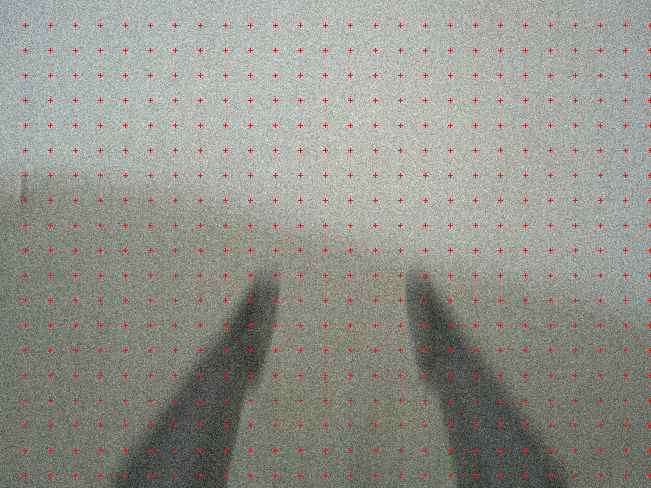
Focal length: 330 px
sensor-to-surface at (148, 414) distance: 6.3 inches.
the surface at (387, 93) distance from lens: 15.2 inches.
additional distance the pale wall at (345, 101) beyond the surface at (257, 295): 12.3 inches.
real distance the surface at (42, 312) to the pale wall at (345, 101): 14.1 inches.
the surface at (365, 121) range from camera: 16.3 inches.
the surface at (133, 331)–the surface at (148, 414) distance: 2.4 inches.
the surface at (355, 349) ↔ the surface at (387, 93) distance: 12.1 inches.
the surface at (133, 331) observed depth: 8.0 inches.
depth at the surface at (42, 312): 8.3 inches.
